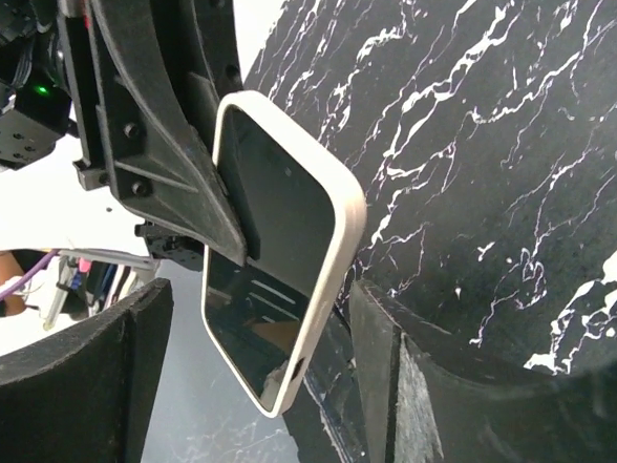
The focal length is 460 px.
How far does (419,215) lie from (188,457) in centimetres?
45.8

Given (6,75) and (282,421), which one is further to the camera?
(282,421)

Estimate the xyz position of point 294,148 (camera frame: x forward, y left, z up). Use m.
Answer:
(0.149, 0.005, 0.027)

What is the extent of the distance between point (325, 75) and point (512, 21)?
228mm

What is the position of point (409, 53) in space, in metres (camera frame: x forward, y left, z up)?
(0.429, -0.094, 0.166)

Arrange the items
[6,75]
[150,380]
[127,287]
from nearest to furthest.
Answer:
[150,380]
[6,75]
[127,287]

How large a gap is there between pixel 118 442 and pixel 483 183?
12.07 inches

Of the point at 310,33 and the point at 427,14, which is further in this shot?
the point at 310,33

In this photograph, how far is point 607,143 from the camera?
280mm

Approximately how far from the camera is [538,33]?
0.331m

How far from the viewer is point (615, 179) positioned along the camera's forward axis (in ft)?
0.890

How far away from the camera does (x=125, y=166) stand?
0.674 ft

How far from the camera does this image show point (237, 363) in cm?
23.3

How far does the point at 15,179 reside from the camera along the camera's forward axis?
0.433 metres

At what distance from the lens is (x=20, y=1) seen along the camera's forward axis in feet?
0.703

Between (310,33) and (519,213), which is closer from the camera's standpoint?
(519,213)

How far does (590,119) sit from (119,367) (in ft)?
1.003

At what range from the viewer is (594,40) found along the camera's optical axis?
0.299 m

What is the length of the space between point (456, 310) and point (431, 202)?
90mm

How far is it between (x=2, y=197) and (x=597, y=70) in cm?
50.5

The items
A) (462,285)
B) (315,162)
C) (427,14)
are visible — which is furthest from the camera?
(427,14)

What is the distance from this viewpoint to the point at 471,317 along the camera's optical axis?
1.058 ft

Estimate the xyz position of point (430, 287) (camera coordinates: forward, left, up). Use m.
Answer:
(0.355, -0.093, -0.043)
